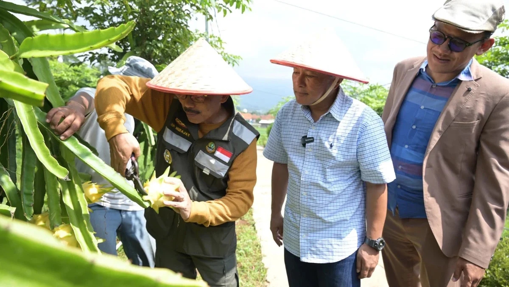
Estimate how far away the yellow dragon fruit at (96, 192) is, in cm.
123.5
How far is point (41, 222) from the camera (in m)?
1.061
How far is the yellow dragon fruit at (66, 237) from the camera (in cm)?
101.6
